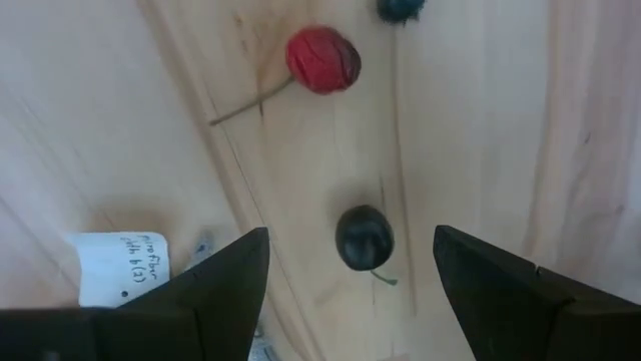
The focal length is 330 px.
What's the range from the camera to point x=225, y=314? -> 7.0 cm.
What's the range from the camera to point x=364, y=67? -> 11.4 cm.
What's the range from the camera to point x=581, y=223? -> 16.2 cm.
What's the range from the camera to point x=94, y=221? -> 12.8 cm.
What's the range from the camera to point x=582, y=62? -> 12.3 cm.
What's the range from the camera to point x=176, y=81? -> 10.8 cm.
